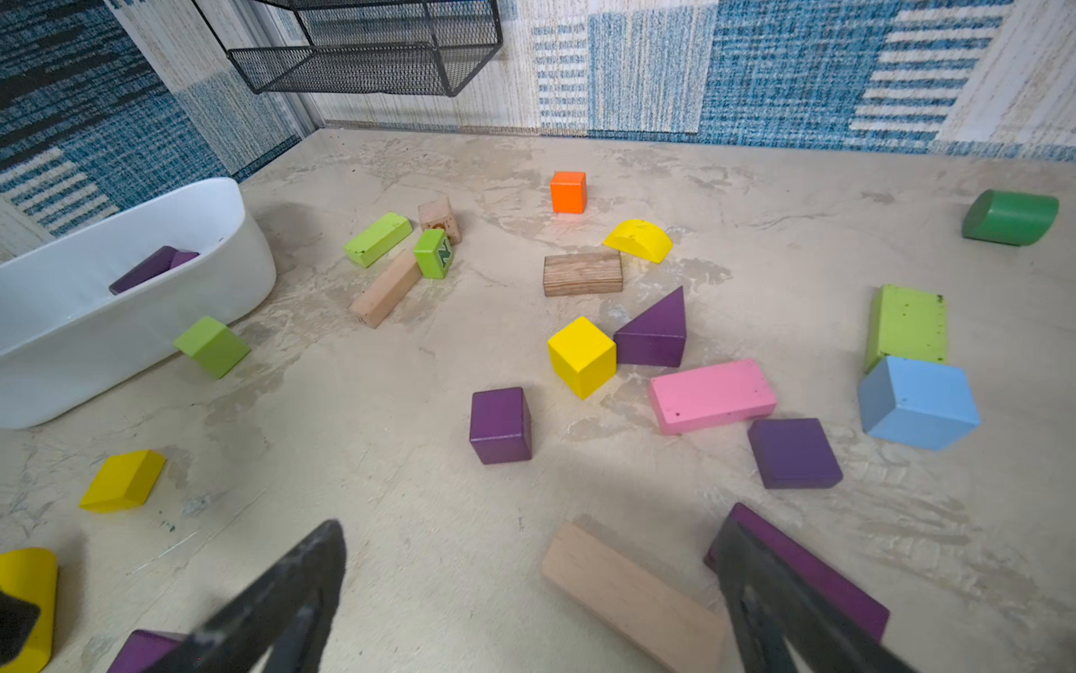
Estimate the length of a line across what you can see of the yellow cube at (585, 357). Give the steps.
True size ≈ 4.1 cm
Edge pixels: (562, 330), (606, 381)
Size in the image = √((606 - 562)² + (381 - 330)²) = 67 px
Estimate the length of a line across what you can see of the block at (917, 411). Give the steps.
True size ≈ 4.0 cm
Edge pixels: (912, 446), (926, 362)
Size in the image = √((926 - 912)² + (446 - 362)²) = 85 px
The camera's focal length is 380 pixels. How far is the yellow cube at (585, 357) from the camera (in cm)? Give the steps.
Depth = focal length × true size / size in the image = 380 × 4.1 / 67 = 23.3 cm
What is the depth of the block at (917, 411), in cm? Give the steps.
Depth = focal length × true size / size in the image = 380 × 4.0 / 85 = 17.9 cm
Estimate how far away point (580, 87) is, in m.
0.46
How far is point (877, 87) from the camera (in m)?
0.35
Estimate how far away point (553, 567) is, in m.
0.17
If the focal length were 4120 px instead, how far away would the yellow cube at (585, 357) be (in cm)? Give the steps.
Depth = focal length × true size / size in the image = 4120 × 4.1 / 67 = 252.1 cm
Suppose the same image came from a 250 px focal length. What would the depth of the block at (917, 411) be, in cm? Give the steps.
Depth = focal length × true size / size in the image = 250 × 4.0 / 85 = 11.8 cm
